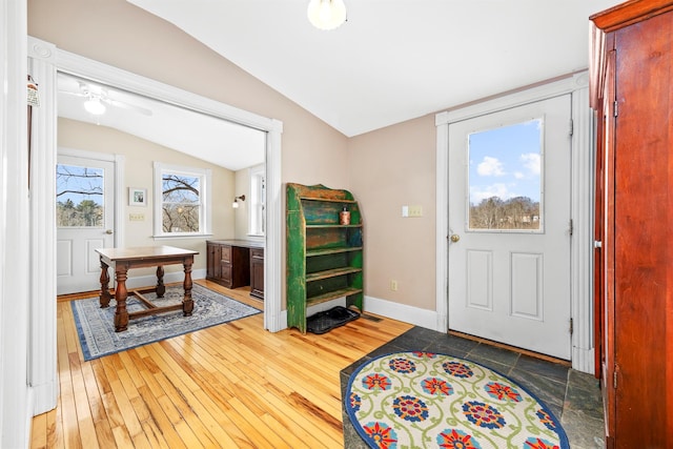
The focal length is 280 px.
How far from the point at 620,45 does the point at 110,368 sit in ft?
10.9

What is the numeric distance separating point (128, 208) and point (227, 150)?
1.85 meters

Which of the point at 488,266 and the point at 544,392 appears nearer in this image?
the point at 544,392

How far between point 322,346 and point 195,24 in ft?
9.30

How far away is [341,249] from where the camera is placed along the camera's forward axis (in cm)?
311

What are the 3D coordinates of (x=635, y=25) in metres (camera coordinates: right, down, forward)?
(0.98, -0.65, 0.92)

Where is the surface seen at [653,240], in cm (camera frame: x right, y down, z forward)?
(101, 5, 90)

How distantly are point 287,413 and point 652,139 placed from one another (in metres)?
2.00

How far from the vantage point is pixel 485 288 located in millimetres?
2533

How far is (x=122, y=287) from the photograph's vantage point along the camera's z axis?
9.09ft

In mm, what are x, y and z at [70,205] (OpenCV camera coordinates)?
(-3994, -285, 4211)

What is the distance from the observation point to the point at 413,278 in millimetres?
2986

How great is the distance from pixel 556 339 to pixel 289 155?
2848 mm

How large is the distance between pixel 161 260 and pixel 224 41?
2258 millimetres

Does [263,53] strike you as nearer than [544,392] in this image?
No

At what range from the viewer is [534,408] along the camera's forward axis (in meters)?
1.64

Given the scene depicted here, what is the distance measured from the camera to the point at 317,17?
1.51 m

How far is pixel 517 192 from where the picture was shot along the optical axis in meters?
2.35

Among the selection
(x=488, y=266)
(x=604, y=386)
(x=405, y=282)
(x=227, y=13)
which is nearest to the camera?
(x=604, y=386)

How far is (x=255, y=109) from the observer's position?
8.80 feet

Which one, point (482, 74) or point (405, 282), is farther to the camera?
point (405, 282)

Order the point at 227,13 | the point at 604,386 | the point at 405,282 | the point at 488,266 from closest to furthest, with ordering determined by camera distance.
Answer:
the point at 604,386 → the point at 227,13 → the point at 488,266 → the point at 405,282

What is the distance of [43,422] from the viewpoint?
5.00ft
